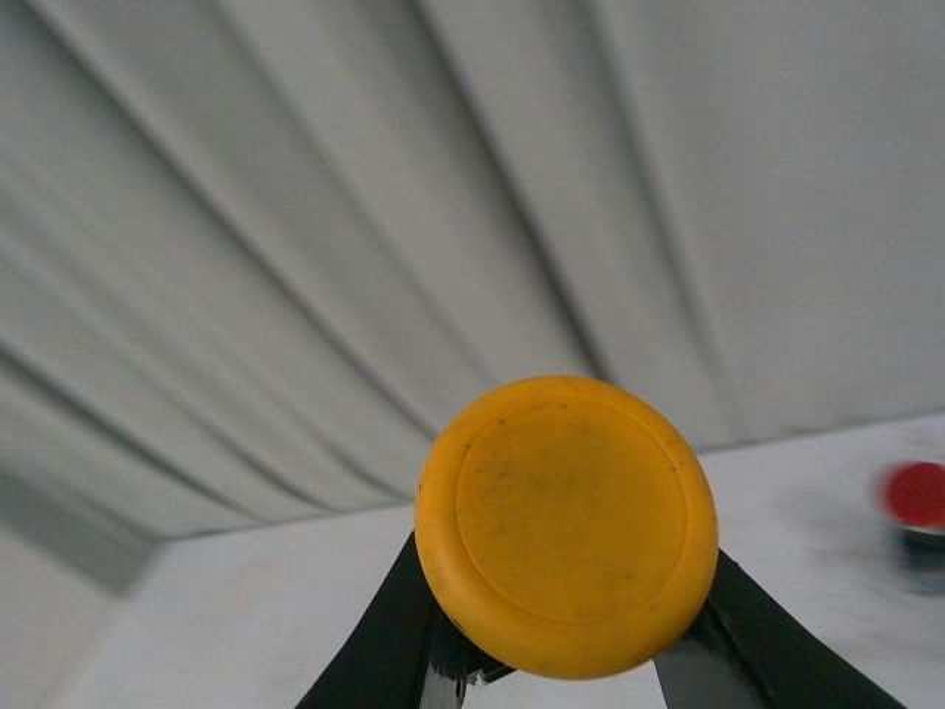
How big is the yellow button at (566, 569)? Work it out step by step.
Actual span ≈ 3.5 cm
Edges: (566, 377), (566, 677)
Span in pixels = 677 − 377 = 300 px
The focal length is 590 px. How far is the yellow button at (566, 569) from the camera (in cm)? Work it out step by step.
Distance = focal length × actual span ÷ span in pixels = 590 × 3.5 ÷ 300 = 6.9 cm
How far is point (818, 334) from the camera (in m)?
0.337
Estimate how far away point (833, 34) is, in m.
0.231
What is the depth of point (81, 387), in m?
0.565
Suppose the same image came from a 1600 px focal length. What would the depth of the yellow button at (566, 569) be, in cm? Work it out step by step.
Distance = focal length × actual span ÷ span in pixels = 1600 × 3.5 ÷ 300 = 18.7 cm
